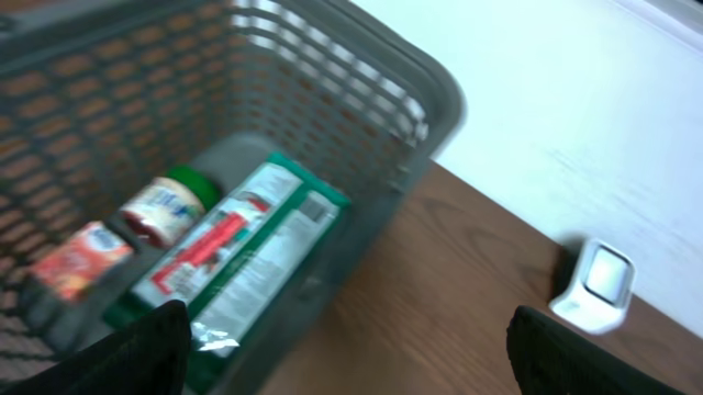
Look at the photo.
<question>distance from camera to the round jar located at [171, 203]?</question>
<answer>Approximately 15.6 inches.</answer>
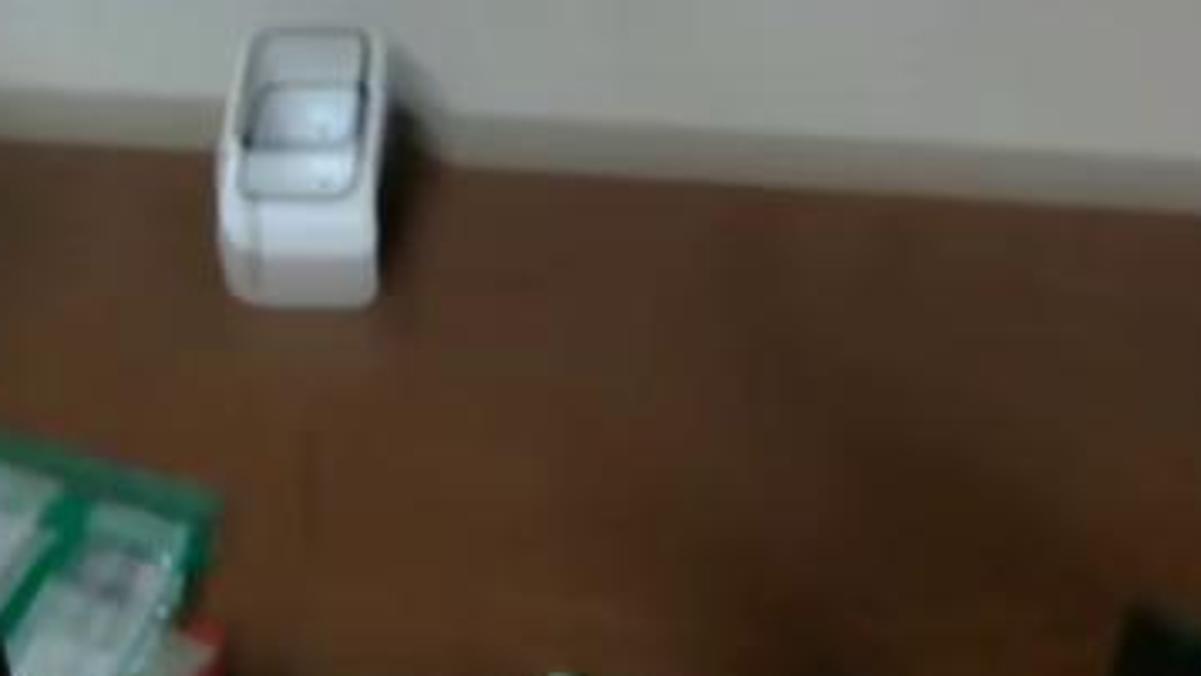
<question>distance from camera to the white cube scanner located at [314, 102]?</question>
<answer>Approximately 24.8 inches.</answer>
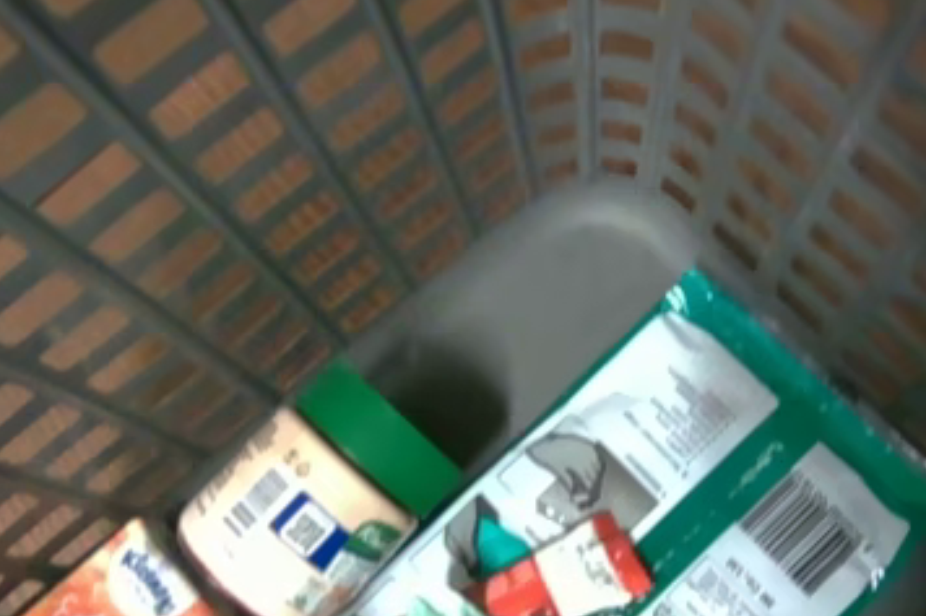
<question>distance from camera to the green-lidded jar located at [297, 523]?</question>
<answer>Approximately 11.1 inches.</answer>
